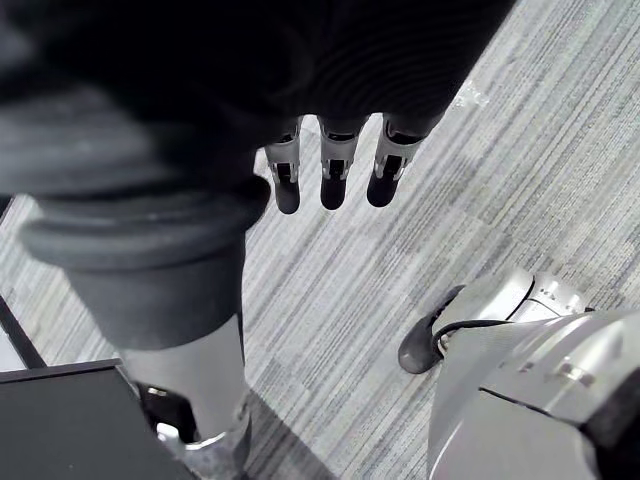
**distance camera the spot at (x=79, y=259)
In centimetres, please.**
Maybe 5.6 cm.

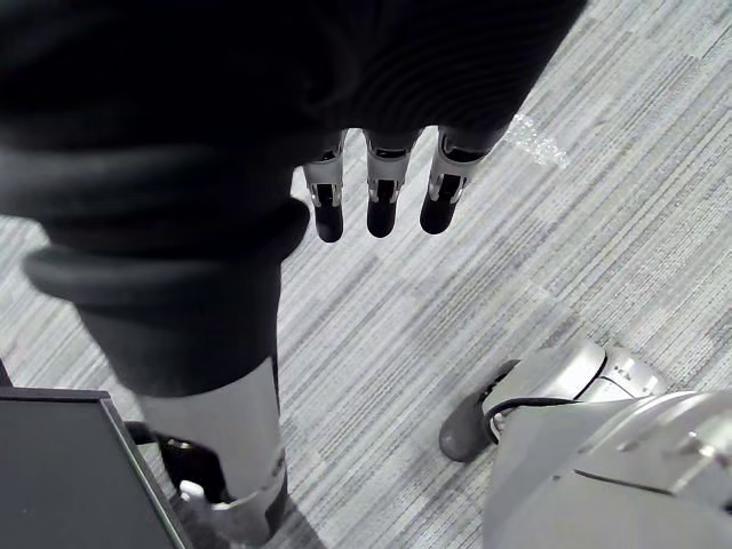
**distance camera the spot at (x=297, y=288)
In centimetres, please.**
Maybe 69.4 cm.

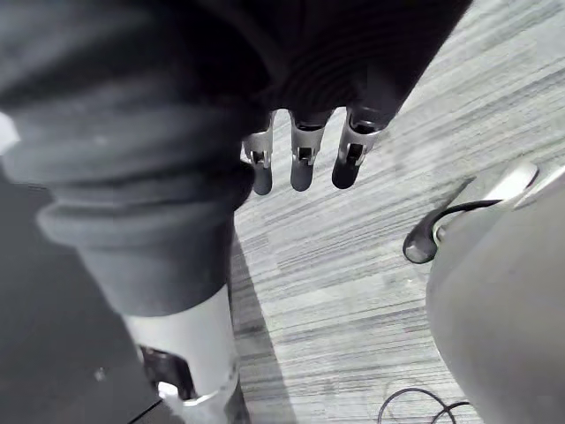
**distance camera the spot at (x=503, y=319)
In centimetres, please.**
Maybe 14.0 cm.

